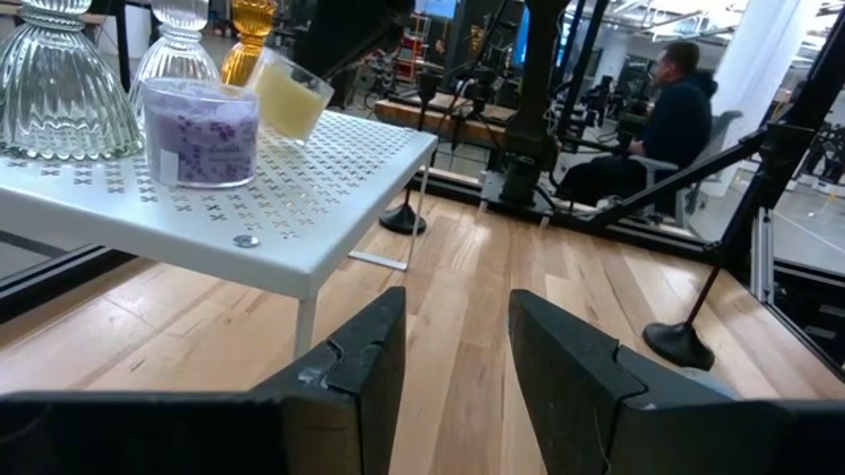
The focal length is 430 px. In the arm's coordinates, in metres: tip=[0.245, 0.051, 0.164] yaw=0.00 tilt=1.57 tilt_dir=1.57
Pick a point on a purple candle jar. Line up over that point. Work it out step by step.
Purple candle jar: at (201, 114)
Where the gripper would land: below the picture
Gap right in the picture: about -0.124 m
Gap up in the picture: about 0.116 m
Picture right, in the arm's axes = (cos(yaw), sin(yaw)) = (cos(0.00), sin(0.00)) = (1.000, 0.000)
Picture up, in the arm's axes = (-sin(yaw), cos(yaw)) = (0.000, 1.000)
Move = gap right * picture right + gap up * picture up = -0.124 * (1.000, 0.000) + 0.116 * (0.000, 1.000) = (-0.124, 0.116) m
New position = tip + move = (0.245, 0.051) + (-0.124, 0.116) = (0.121, 0.167) m
Distance to move = sqrt((-0.124)^2 + 0.116^2) = 0.170 m
Already lined up (within 0.02 m)? 0.170 >= 0.02, so no
